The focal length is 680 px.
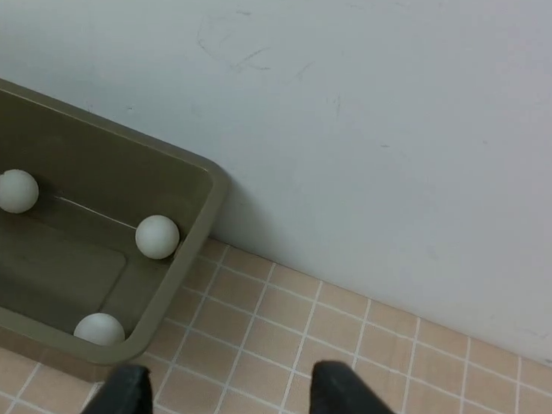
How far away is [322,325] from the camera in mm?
626

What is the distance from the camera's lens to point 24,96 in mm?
596

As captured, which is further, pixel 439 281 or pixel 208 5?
pixel 439 281

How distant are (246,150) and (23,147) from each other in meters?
0.214

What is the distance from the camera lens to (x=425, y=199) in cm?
57.7

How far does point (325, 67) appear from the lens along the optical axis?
1.706 feet

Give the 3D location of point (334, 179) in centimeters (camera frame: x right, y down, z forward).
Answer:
(4.9, -2.3, 58.7)

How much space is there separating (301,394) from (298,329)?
66 mm

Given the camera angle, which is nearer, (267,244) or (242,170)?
(242,170)

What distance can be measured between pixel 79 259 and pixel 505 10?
39.3 centimetres

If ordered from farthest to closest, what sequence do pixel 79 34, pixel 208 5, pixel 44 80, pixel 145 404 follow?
pixel 44 80, pixel 79 34, pixel 208 5, pixel 145 404

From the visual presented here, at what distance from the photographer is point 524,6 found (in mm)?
455

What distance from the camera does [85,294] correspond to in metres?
0.579

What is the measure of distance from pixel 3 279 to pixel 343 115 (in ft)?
1.040

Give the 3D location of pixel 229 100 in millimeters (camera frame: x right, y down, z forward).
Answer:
(-39, -88, 562)

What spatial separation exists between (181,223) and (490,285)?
28.1 centimetres

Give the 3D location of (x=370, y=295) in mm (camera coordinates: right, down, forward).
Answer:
(91, 86, 668)

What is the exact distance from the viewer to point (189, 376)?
551mm

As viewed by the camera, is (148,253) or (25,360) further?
(148,253)

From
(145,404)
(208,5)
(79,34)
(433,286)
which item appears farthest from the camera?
(433,286)

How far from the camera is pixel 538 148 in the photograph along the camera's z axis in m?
0.520

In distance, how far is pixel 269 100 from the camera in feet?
1.809

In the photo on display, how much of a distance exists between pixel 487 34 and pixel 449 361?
11.98 inches
